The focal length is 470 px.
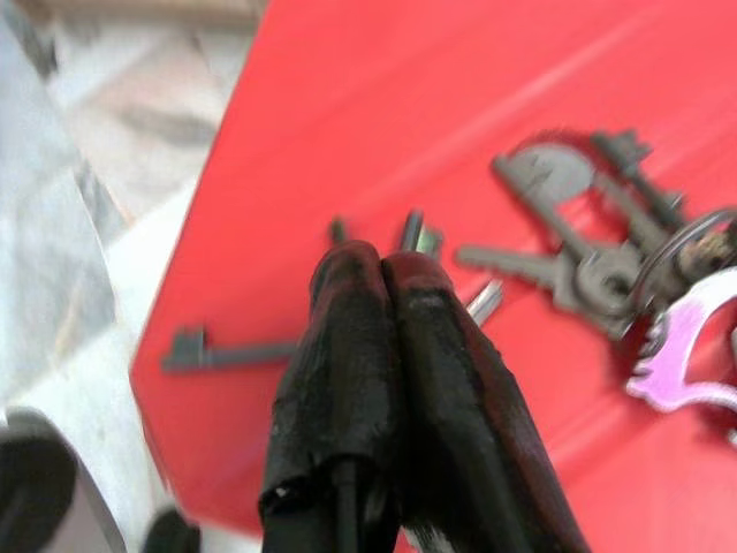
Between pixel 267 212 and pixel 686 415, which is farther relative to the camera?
pixel 267 212

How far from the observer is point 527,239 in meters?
0.143

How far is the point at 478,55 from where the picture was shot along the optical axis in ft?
0.571

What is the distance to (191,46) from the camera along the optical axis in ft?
2.889

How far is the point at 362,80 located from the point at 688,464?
160 mm

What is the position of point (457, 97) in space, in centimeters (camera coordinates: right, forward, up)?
(3.3, 16.8, 6.4)

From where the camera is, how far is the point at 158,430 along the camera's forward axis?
14.0 cm

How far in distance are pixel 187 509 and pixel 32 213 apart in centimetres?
88.1

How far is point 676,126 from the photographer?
150mm

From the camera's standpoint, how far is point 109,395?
0.656 metres

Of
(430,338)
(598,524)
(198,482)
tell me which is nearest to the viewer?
(430,338)

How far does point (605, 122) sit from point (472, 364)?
131mm

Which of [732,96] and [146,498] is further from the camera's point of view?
[146,498]

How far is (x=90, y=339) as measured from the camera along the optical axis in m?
0.697

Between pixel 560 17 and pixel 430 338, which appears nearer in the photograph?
pixel 430 338

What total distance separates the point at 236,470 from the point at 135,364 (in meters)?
0.050

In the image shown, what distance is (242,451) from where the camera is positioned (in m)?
0.133

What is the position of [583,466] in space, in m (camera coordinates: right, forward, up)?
(0.055, 0.117, -0.049)

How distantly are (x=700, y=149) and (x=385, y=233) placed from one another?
0.103 meters

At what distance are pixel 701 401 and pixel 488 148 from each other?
0.096m

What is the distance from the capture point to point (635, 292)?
12.3cm

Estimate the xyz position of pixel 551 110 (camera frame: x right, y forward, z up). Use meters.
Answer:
(0.063, 0.160, 0.057)

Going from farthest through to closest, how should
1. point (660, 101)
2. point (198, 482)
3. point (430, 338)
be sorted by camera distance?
point (660, 101) > point (198, 482) > point (430, 338)
